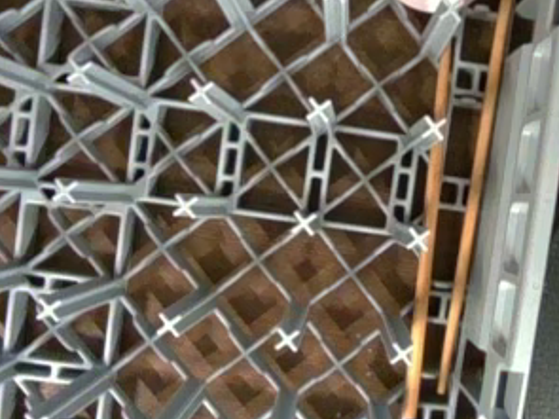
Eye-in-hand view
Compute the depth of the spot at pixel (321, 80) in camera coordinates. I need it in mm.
369 millimetres from the camera.
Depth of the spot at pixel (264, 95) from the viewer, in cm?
The camera is 36.2 centimetres from the spot at pixel (264, 95).
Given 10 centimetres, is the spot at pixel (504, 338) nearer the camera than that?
no
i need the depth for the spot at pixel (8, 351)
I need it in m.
It's roughly 0.376 metres from the lens.
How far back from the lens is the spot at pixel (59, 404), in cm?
The spot at pixel (59, 404) sits about 35.9 centimetres away.
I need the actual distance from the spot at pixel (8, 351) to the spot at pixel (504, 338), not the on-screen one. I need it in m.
Just about 0.275 metres.
